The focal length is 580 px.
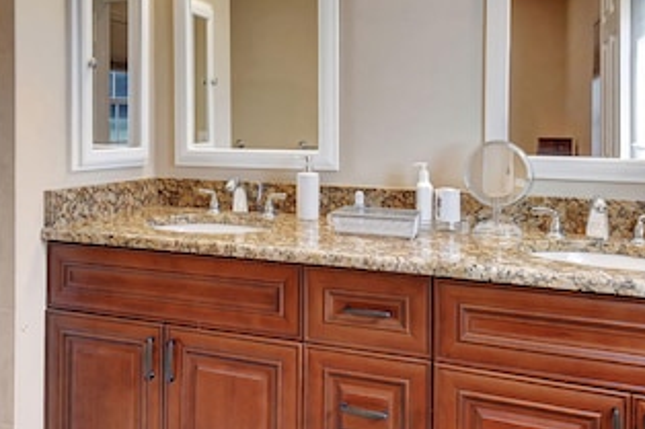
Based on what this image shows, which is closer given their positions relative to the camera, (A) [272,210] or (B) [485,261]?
(B) [485,261]

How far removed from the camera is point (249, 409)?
1537 millimetres

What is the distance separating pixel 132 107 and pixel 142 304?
78 centimetres

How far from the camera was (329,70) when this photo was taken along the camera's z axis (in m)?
1.95

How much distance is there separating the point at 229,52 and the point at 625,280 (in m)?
1.47

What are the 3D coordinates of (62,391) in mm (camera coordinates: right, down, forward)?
(-761, 506, 1698)

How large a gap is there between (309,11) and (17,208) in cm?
114

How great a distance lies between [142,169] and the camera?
2.11 metres

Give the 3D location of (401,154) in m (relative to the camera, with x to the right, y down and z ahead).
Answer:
(0.26, -0.21, 1.93)

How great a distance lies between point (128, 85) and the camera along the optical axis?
1.99 meters

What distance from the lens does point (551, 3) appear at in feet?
5.77

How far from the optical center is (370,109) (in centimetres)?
195

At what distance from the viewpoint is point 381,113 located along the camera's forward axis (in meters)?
1.94

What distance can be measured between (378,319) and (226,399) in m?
0.47

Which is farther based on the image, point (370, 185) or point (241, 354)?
point (370, 185)

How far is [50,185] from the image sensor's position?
1.66 metres

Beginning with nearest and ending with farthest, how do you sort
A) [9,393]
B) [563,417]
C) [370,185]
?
1. [563,417]
2. [9,393]
3. [370,185]

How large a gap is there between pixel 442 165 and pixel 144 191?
1076 mm

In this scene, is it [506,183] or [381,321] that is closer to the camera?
[381,321]

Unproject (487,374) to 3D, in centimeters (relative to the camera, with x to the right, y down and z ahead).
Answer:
(36, 35, 136)

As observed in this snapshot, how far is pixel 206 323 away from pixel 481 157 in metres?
0.98

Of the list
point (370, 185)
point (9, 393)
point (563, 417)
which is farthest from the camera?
point (370, 185)

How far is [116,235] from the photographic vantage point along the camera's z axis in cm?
159
